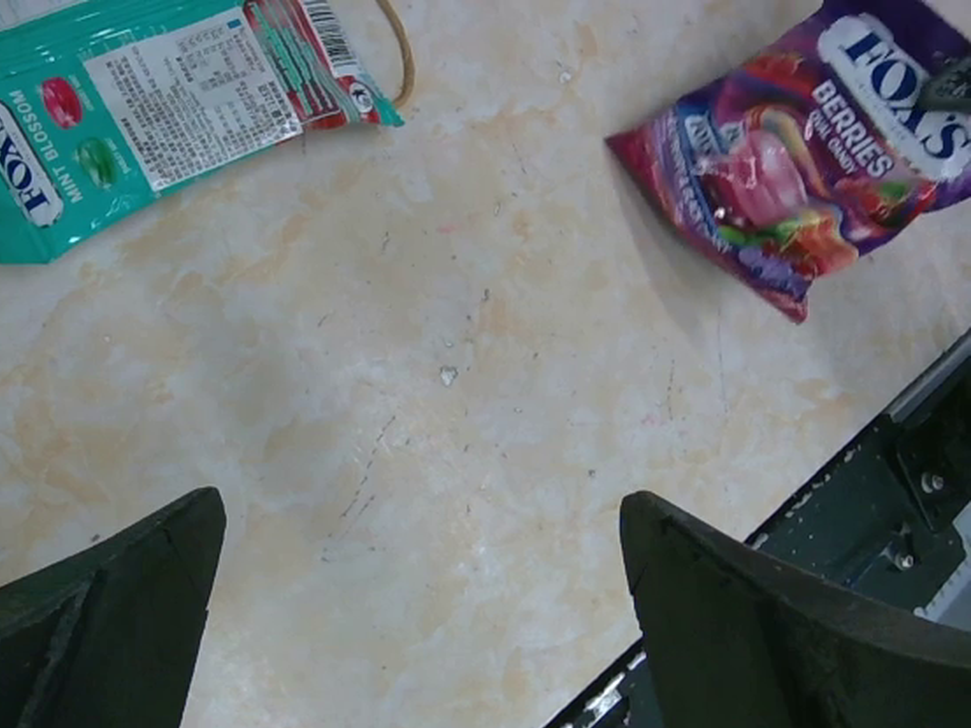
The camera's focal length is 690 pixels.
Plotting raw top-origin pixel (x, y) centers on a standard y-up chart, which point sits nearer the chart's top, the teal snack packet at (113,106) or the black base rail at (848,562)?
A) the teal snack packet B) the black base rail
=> B
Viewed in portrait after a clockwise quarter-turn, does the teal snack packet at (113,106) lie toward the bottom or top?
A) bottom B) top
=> B
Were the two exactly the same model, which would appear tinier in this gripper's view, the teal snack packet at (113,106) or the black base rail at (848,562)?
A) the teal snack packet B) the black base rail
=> B
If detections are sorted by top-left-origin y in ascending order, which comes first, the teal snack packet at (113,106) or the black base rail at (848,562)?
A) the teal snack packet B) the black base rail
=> A
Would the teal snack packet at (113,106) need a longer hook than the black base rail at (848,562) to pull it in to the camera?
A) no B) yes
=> A
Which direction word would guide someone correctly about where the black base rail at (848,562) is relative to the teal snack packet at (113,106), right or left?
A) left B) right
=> B
